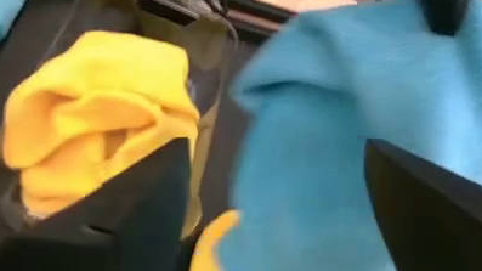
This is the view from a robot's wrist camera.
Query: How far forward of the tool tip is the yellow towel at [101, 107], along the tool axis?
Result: about 20.5 centimetres
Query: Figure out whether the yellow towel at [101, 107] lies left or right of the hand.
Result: left
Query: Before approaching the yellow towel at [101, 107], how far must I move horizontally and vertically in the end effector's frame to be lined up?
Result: 13.0 centimetres left / 7.5 centimetres down
